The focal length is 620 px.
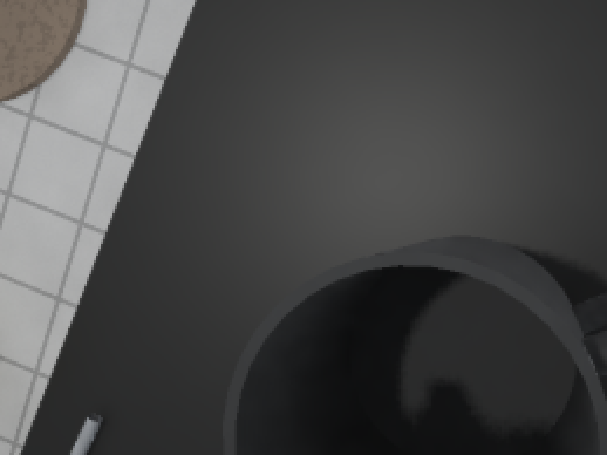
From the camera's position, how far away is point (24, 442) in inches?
11.41

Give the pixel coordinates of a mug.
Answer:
(437, 430)

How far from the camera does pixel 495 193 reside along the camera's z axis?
0.703 feet

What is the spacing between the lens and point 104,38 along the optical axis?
27.0 centimetres

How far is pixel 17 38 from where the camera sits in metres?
0.278

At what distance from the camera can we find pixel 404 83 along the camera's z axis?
0.226 m

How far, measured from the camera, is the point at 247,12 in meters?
0.247
